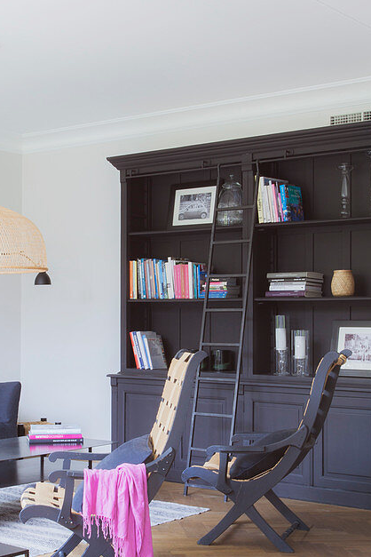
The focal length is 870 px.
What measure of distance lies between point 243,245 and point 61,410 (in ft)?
7.94

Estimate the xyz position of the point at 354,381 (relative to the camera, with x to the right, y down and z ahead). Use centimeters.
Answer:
(110, 67, 576)

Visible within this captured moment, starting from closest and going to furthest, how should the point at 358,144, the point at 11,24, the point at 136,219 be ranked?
the point at 11,24 → the point at 358,144 → the point at 136,219

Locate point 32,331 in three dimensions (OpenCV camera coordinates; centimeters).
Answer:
(-141, 49, 798)

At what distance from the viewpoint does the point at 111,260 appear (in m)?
7.51

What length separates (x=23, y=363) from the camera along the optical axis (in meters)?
8.04

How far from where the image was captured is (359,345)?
610 cm

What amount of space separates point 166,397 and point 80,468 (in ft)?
5.38

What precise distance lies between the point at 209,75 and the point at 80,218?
2126mm

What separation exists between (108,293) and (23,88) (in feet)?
6.39

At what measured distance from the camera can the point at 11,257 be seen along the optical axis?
490cm

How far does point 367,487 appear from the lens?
5722 mm

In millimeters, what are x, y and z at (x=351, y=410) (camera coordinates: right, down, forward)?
(1087, 872, 5781)

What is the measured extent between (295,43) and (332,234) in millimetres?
1554

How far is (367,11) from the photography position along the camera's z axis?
409 cm

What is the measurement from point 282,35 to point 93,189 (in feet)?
9.33

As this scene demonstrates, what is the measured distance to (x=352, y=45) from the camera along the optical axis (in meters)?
5.44

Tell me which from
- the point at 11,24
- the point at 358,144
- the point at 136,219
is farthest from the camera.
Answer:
the point at 136,219

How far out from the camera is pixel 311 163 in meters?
6.53

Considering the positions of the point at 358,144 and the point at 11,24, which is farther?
the point at 358,144

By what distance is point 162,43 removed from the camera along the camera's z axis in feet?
17.6

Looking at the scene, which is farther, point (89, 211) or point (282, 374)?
point (89, 211)
